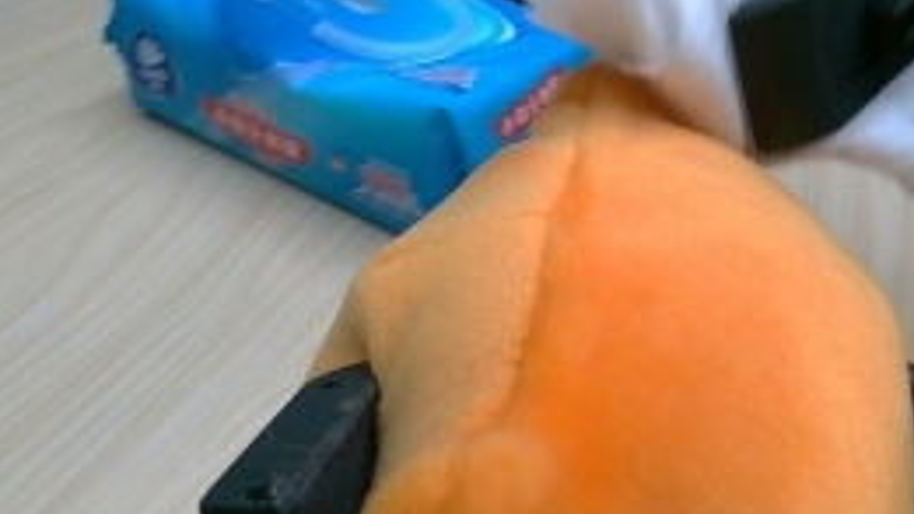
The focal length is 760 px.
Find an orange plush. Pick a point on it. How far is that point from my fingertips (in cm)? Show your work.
Where the fingertips would meet: at (635, 411), depth ≈ 11.4 cm
Orange plush: at (635, 466), depth ≈ 7.3 cm
Forward = object depth − fingertip depth = 7.3 − 11.4 = -4.1 cm
Right of the fingertips ≈ -0.3 cm
Down from the fingertips ≈ 0.3 cm
Total distance = √(forward² + right² + down²) = √((-4.1)² + (-0.3)² + 0.3²) = 4.1 cm
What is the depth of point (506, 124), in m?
0.279
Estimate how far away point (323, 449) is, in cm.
7.5
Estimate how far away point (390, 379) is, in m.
0.089
